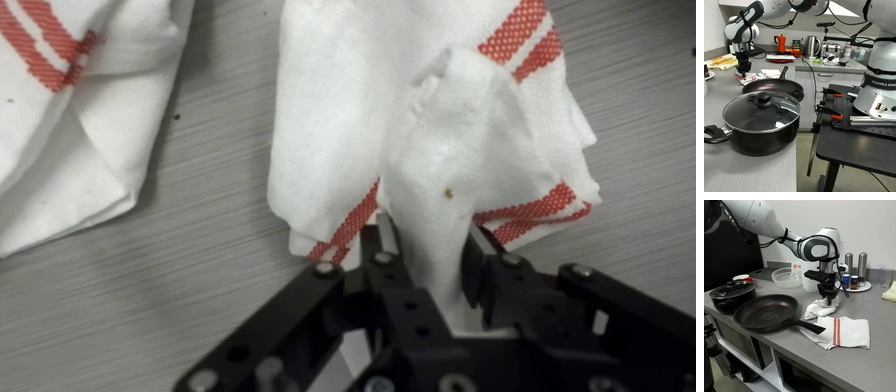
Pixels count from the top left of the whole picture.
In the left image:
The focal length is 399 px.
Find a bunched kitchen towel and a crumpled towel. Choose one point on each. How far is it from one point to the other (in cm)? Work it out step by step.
Bunched kitchen towel: pixel (337, 119), depth ≈ 15.5 cm
Crumpled towel: pixel (435, 124), depth ≈ 13.7 cm
Offset in the image plane ≈ 3.4 cm
Depth offset = 15.5 − 13.7 = 1.8 cm
Straight-line distance = √(offset in the image plane² + depth offset²) = √(3.4² + 1.8²) = 3.8 cm
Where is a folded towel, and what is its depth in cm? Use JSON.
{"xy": [81, 124], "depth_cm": 16.6}
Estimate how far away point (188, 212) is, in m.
0.192
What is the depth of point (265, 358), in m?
0.086
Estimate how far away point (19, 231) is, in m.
0.188
